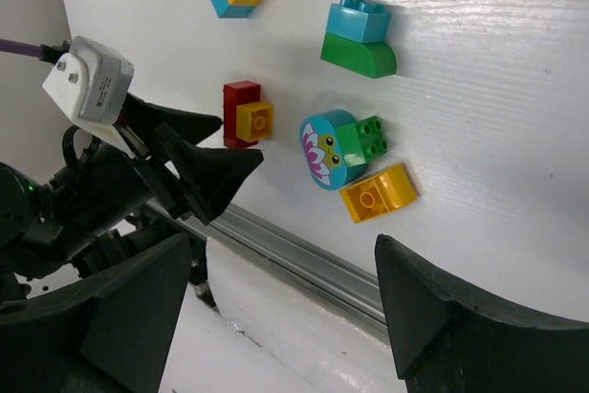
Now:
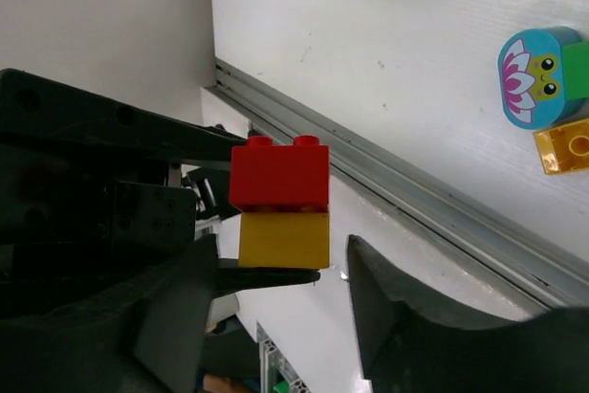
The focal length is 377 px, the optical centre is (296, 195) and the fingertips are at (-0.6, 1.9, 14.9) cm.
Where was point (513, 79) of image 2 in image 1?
[312, 153]
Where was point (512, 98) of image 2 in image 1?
[314, 167]
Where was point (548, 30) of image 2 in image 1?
[327, 114]
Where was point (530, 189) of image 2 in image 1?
[350, 235]
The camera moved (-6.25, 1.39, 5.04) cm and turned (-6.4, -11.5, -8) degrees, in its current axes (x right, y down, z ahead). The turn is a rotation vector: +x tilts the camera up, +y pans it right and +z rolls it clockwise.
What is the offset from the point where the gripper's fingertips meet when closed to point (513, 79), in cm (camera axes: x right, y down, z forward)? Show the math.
Same point in image 1: (312, 153)
Lens distortion: small
Without the rotation = (312, 153) rotated by (6.4, 11.5, 8) degrees = (400, 116)
Shift in x = 400 - 513 = -113 px
Pixels from centre = 400 - 296 = 104 px
Depth = (focal length * move right - pixels from centre * move ahead) / shift = (377 * (-6.25) - 104 * 5.04) / (-113) = (-2356.25 - 524.16) / (-113) = -2880.41 / (-113) = 25.5 cm
Right of the camera ~ 14.9 cm
Down from the camera ~ -7.9 cm
From the fingertips = (right, down, depth) - fingertips = (14.9, -7.9, 25.5) - (-0.6, 1.9, 14.9) = (15.5, -9.8, 10.6) cm
Between the fingers? no
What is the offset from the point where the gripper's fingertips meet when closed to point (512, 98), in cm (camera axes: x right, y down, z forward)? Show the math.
Same point in image 1: (314, 167)
Lens distortion: small
Without the rotation = (314, 167) rotated by (6.4, 11.5, 8) degrees = (399, 131)
Shift in x = 399 - 512 = -113 px
Pixels from centre = 399 - 296 = 103 px
Depth = (focal length * move right - pixels from centre * move ahead) / shift = (377 * (-6.25) - 103 * 5.04) / (-113) = (-2356.25 - 519.12) / (-113) = -2875.37 / (-113) = 25.4 cm
Right of the camera ~ 14.7 cm
Down from the camera ~ -6.6 cm
From the fingertips = (right, down, depth) - fingertips = (14.7, -6.6, 25.4) - (-0.6, 1.9, 14.9) = (15.3, -8.5, 10.5) cm
Between the fingers? no
